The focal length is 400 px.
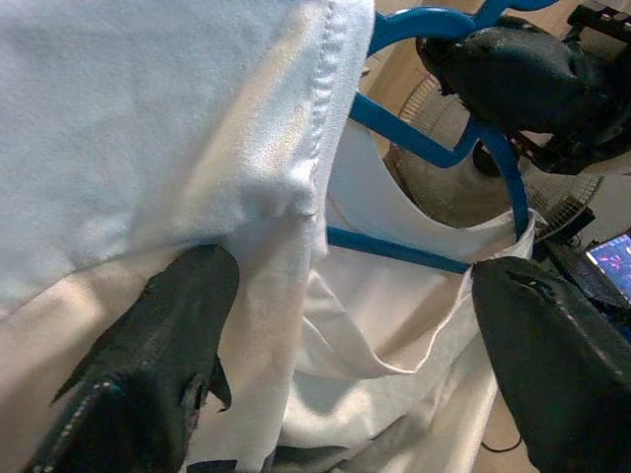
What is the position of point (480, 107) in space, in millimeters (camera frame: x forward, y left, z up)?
(146, -59, 48)

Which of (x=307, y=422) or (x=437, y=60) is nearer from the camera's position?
(x=437, y=60)

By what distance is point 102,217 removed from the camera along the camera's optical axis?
0.085 meters

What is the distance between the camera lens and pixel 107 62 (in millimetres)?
71

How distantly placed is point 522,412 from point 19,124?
10.5 centimetres

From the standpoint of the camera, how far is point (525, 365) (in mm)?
75

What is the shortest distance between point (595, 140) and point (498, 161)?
0.038 metres

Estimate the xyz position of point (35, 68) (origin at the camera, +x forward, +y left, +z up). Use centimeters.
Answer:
(6.6, 4.7, 2.8)

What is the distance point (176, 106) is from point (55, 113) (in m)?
0.022

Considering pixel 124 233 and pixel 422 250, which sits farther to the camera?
pixel 422 250

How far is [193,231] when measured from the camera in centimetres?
9.3

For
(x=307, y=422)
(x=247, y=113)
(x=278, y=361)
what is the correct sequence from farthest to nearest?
(x=307, y=422) > (x=278, y=361) > (x=247, y=113)

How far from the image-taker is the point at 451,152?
166mm

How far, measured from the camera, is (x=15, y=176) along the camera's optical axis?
2.86 inches

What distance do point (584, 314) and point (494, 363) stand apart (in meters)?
0.024

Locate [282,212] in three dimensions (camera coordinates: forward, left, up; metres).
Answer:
(0.096, 0.009, 0.006)

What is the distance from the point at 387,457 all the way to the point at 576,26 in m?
0.263

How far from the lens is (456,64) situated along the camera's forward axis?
13.3cm

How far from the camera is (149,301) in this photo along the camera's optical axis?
73mm

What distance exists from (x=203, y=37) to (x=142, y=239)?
0.045 meters

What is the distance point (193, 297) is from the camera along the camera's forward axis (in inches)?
3.03

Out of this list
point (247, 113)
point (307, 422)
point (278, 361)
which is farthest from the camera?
point (307, 422)

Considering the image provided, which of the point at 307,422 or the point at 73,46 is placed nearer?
the point at 73,46
